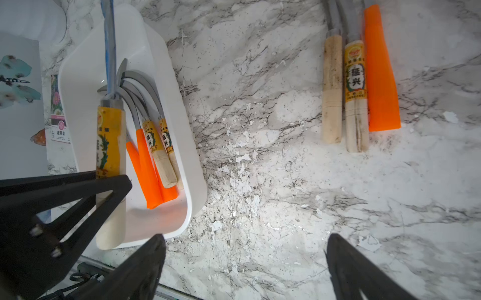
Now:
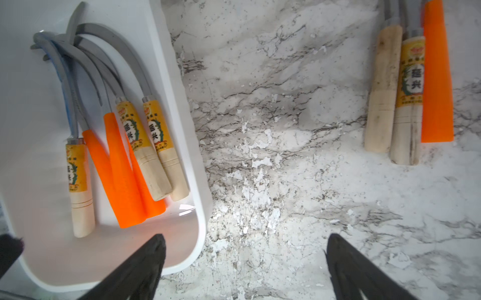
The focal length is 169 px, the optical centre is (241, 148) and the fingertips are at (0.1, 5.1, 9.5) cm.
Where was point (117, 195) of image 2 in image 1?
[145, 185]
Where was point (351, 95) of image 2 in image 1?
[309, 96]
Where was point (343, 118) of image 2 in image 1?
[304, 116]
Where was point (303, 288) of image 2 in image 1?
[283, 265]
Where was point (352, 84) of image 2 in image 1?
[309, 87]
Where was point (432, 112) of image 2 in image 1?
[376, 103]
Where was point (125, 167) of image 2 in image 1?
[148, 165]
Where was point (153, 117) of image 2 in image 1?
[165, 129]
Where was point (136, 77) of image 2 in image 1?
[154, 103]
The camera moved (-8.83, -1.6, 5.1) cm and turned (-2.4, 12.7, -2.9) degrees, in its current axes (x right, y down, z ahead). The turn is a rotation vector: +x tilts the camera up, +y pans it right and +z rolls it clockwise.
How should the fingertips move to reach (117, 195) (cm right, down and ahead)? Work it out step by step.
Same point in image 1: (145, 185)
Lens distortion: small
Without the rotation = (145, 185) rotated by (2.4, -12.7, 2.9) degrees = (86, 177)
Disparity in x = 86 − 117 = -31 px
Pixels from centre = 86 − 241 = -155 px
Depth = (focal length × move right − pixels from centre × move ahead) / disparity = (169 × (-8.83) − (-155) × 5.1) / (-31) = (-1492.27 − (-790.5)) / (-31) = -701.77 / (-31) = 22.6 cm
Right of the camera ≈ -16.6 cm
Down from the camera ≈ 5.9 cm
From the fingertips = (right, down, depth) − fingertips = (-16.6, 5.9, 22.6) − (0.1, 5.1, 9.5) = (-16.7, 0.8, 13.1) cm
Between the fingers? no
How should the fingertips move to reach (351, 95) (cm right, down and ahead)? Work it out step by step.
Same point in image 1: (309, 96)
Lens distortion: small
Without the rotation = (309, 96) rotated by (2.4, -12.7, 2.9) degrees = (272, 94)
Disparity in x = 272 − 351 = -79 px
Pixels from centre = 272 − 241 = 31 px
Depth = (focal length × move right − pixels from centre × move ahead) / disparity = (169 × (-8.83) − 31 × 5.1) / (-79) = (-1492.27 − 158.1) / (-79) = -1650.37 / (-79) = 20.9 cm
Right of the camera ≈ 13.7 cm
Down from the camera ≈ -6.2 cm
From the fingertips = (right, down, depth) − fingertips = (13.7, -6.2, 20.9) − (0.1, 5.1, 9.5) = (13.6, -11.3, 11.4) cm
Between the fingers? no
